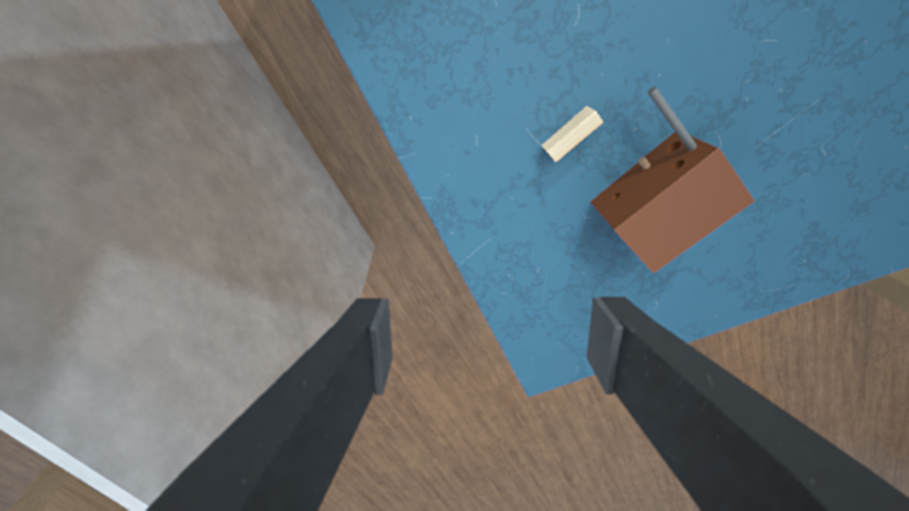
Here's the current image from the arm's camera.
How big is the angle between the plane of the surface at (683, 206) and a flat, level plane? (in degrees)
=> 0°.
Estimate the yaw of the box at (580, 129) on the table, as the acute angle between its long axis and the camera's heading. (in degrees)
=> 51°.
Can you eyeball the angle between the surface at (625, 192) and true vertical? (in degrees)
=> 1°.
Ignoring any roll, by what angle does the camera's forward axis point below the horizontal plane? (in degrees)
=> 60°.
